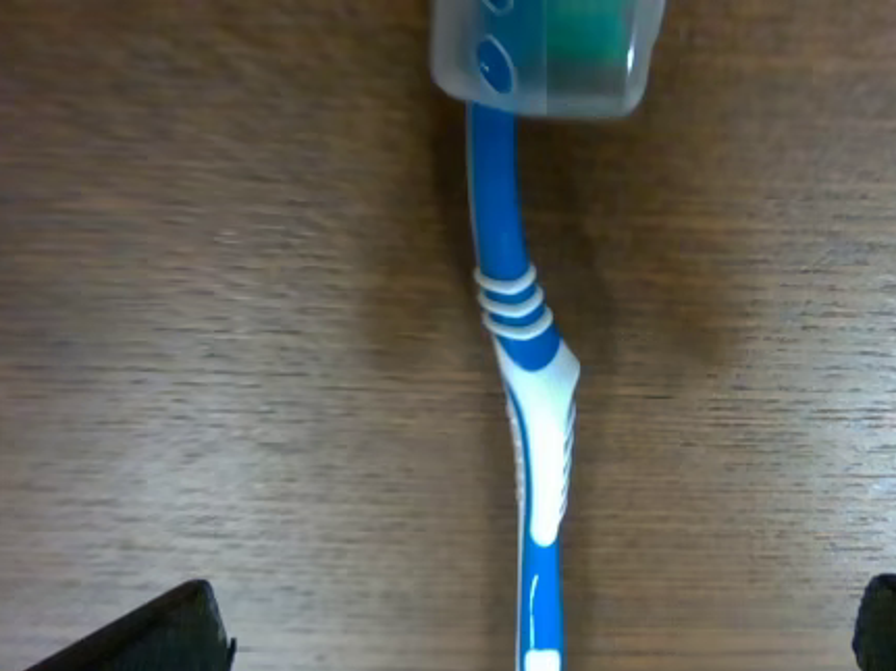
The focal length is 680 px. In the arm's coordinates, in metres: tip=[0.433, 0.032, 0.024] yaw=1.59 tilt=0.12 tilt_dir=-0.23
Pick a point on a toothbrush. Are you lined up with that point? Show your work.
Toothbrush: at (539, 364)
Going straight down, the gripper lands at: (547, 515)
Gap right in the image ≈ -0.001 m
Gap up in the image ≈ 0.029 m
Image right, in the arm's axes = (cos(yaw), sin(yaw)) = (cos(1.59), sin(1.59)) = (-0.019, 1.000)
Image up, in the arm's axes = (-sin(yaw), cos(yaw)) = (-1.000, -0.019)
Move = gap right × image right + gap up × image up = -0.001 × (-0.019, 1.000) + 0.029 × (-1.000, -0.019) = (-0.029, -0.002) m
New position = tip + move = (0.433, 0.032) + (-0.029, -0.002) = (0.404, 0.030) m
Distance to move = √((-0.029)² + (-0.002)²) = 0.029 m
Lined up (within 0.02 m)? 0.029 ≥ 0.02, so no
